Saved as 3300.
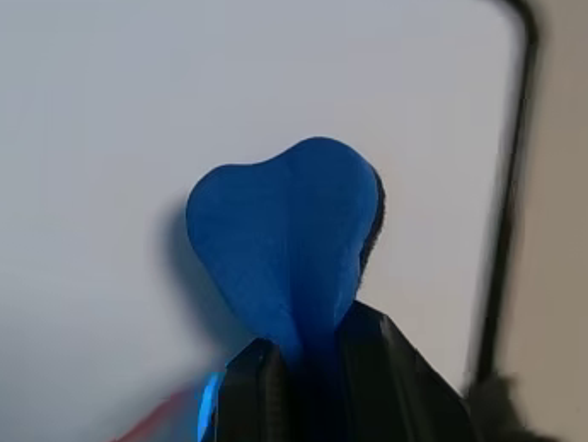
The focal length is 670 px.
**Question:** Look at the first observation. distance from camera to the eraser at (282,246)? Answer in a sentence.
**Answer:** The z-distance from the camera to the eraser at (282,246) is 0.13 m.

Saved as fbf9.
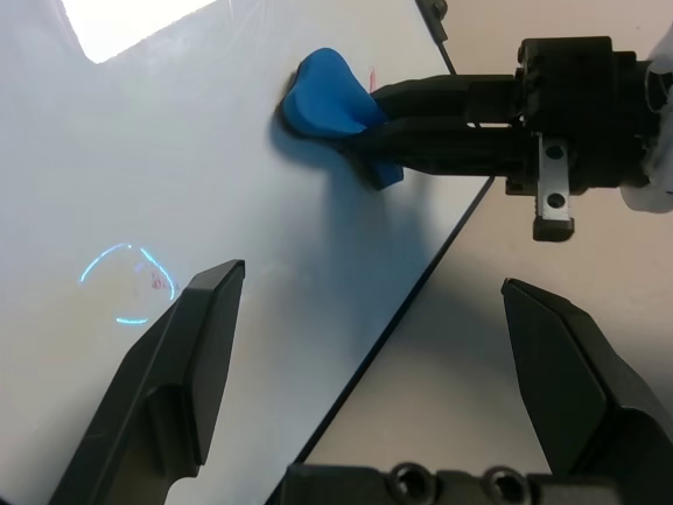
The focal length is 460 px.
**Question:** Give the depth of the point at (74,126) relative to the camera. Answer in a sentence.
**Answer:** Seen from the camera, the point at (74,126) lies at a depth of 0.15 m.

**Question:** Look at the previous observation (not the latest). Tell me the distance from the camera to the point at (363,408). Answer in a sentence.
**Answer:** The point at (363,408) appears at a camera distance of 0.09 m.

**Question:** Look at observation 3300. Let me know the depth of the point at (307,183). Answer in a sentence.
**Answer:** The picture puts the point at (307,183) at a depth of 0.14 m.

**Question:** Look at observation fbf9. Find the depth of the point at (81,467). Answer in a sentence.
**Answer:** Relative to the camera, the point at (81,467) sits at a depth of 0.06 m.

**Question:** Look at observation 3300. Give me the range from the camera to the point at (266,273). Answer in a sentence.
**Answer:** The distance from the camera to the point at (266,273) comes out to 0.13 m.

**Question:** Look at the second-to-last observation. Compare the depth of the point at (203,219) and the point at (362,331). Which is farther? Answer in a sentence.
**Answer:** Of the pair the point at (203,219) and the point at (362,331), the one farther out is the point at (203,219).

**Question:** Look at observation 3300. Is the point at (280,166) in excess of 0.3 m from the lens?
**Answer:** No.

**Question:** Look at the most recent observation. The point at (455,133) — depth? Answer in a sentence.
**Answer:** The camera is separated from the point at (455,133) by 0.21 m.

